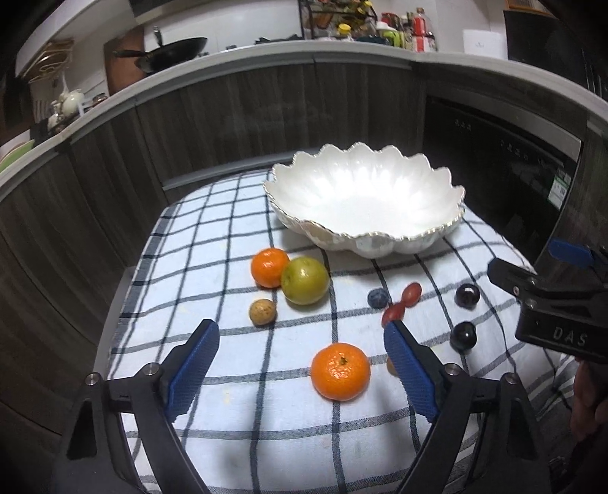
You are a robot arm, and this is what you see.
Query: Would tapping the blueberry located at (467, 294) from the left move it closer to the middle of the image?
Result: No.
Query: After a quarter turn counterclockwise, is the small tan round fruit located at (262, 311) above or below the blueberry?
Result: Below.
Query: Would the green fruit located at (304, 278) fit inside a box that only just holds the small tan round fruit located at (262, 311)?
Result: No.
